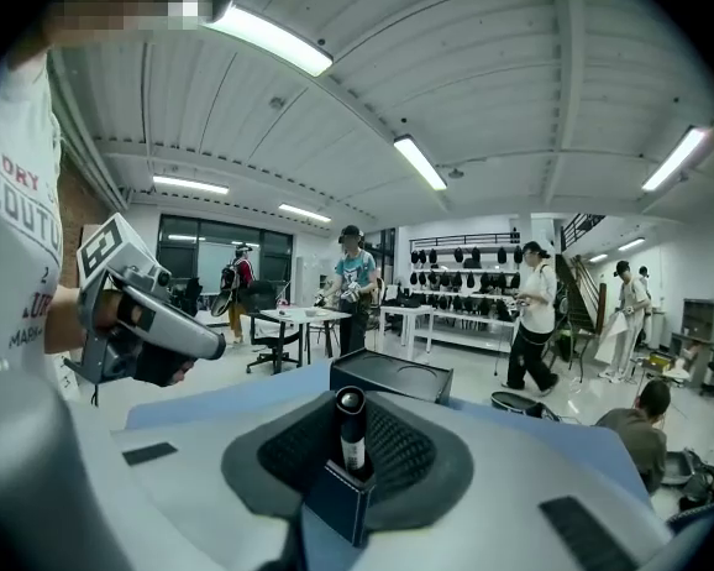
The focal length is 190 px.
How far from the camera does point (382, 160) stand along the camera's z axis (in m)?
2.383

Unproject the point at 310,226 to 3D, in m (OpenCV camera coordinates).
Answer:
(-1.252, -1.604, 4.881)

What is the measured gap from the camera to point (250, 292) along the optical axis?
2.076 meters

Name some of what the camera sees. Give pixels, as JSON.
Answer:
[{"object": "pen", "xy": [350, 434]}, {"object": "holder", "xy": [339, 504]}]

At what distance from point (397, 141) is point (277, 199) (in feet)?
9.452

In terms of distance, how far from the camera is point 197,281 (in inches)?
117.36

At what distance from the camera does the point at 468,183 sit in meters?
2.698

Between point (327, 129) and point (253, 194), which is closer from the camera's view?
point (327, 129)

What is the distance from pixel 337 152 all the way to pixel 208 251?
362.9 centimetres

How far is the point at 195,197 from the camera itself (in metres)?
2.971

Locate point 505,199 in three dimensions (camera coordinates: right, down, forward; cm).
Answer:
(283.0, -167.0, 285.9)

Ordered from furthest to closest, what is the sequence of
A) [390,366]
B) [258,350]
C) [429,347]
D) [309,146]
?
[429,347] → [258,350] → [309,146] → [390,366]

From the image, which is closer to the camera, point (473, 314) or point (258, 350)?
point (258, 350)

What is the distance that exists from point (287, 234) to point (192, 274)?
260.2 centimetres

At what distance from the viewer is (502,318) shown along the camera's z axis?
2.547 meters

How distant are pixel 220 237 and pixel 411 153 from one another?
4.395 m

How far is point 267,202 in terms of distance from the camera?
367.5 cm

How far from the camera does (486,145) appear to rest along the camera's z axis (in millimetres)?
1765
